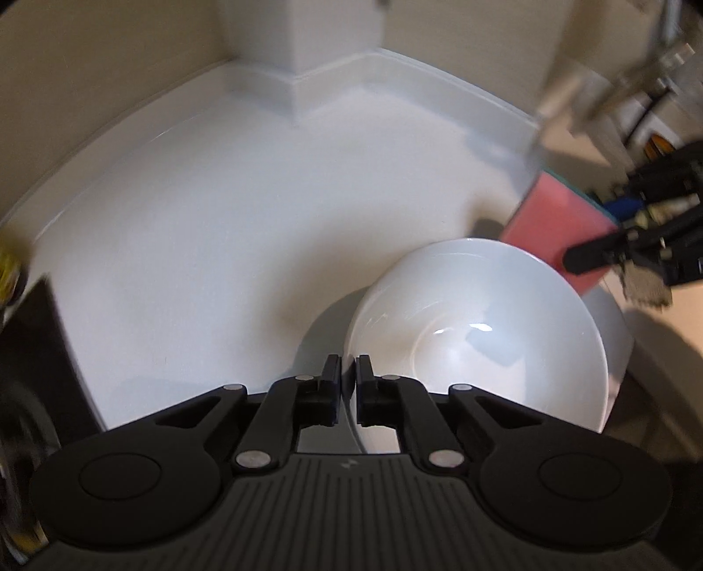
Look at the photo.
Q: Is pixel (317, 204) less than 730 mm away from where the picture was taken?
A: Yes
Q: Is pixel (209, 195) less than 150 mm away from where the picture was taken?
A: No
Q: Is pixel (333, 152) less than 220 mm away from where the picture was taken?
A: No
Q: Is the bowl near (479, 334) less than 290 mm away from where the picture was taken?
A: Yes
